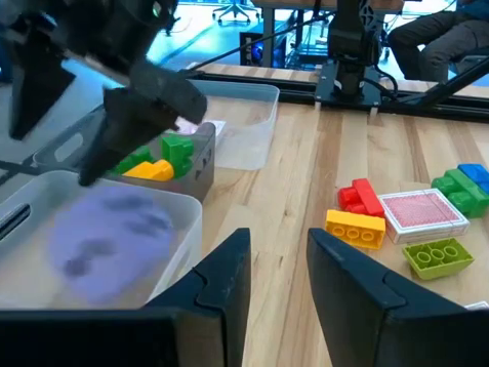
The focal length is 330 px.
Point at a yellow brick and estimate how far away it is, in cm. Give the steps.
Position in the image: (359, 229)
Edge pixels: (325, 225), (383, 234)
Size in the image = sqrt((383 - 325)^2 + (234 - 225)^2) = 59 px
Actual size: about 6.4 cm
Distance from the camera = focal length * actual size / size in the image = 330 * 6.4 / 59 = 35.8 cm
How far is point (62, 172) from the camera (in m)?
0.367
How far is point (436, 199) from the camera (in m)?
0.414
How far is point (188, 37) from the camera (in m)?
3.874
